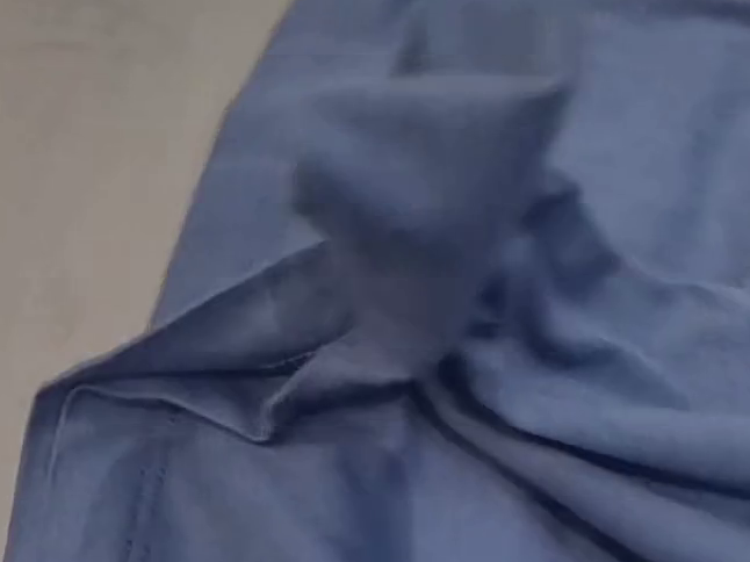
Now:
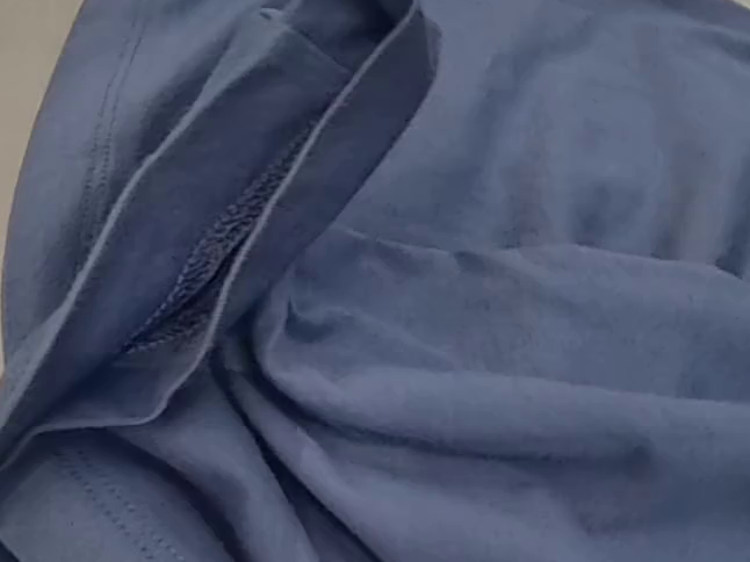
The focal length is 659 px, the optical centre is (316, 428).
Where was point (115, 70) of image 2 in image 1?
[330, 89]
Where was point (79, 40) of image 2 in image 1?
[285, 58]
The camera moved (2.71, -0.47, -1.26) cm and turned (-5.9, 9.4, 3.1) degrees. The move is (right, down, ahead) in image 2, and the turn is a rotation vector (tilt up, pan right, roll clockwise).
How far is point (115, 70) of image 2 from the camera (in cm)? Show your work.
In image 1: (330, 89)
Lens distortion: too large to triangulate
Estimated depth ≈ 15.0 cm
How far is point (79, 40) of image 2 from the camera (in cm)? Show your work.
In image 1: (285, 58)
Lens distortion: too large to triangulate
Estimated depth ≈ 15.5 cm
